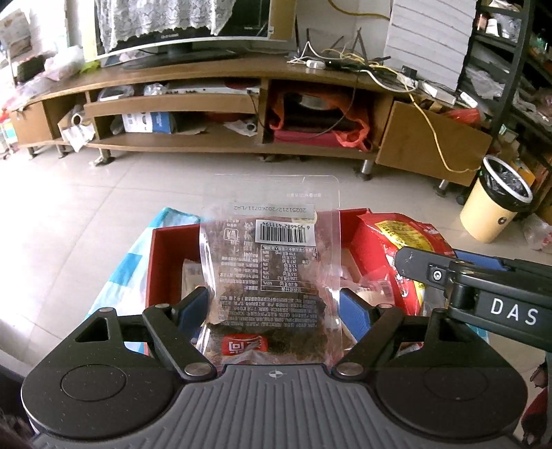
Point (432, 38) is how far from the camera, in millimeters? 694 mm
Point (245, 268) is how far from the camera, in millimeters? 144 mm
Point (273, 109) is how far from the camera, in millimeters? 751 mm
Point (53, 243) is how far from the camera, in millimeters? 647 mm
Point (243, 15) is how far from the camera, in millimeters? 648 mm
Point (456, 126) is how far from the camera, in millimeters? 634 mm
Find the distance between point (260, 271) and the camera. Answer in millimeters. 144 mm
